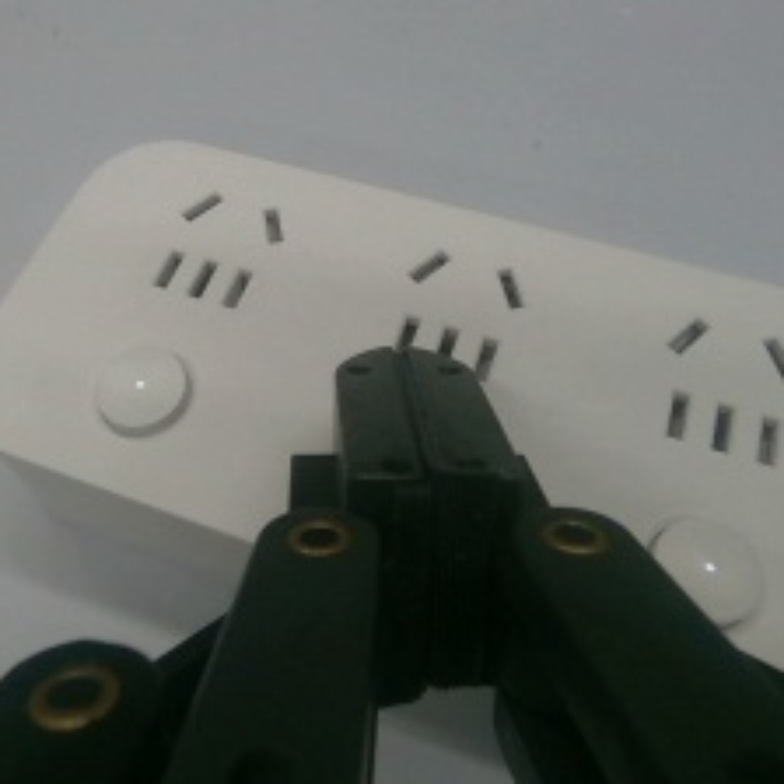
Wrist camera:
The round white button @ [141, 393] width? Approximately 14 mm.
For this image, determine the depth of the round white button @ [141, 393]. It's 117 mm away.
